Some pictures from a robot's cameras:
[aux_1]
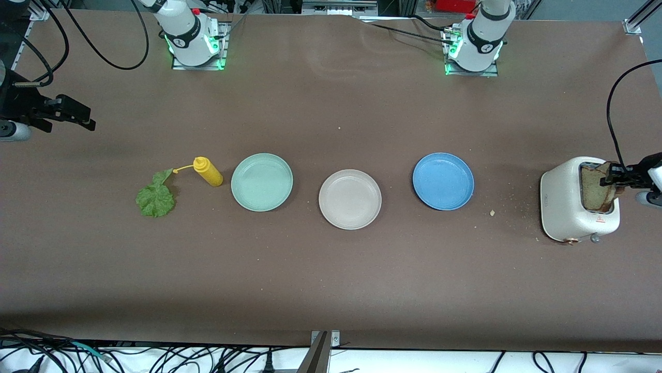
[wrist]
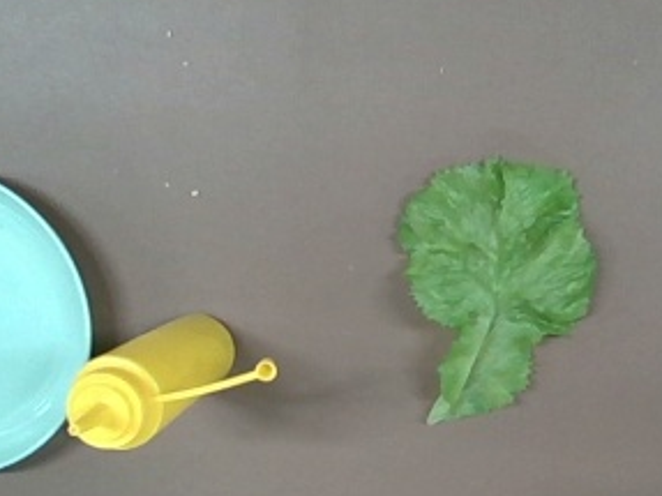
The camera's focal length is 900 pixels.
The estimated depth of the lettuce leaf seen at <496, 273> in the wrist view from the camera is 53.9cm.
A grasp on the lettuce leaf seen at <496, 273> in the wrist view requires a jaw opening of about 11.0cm.
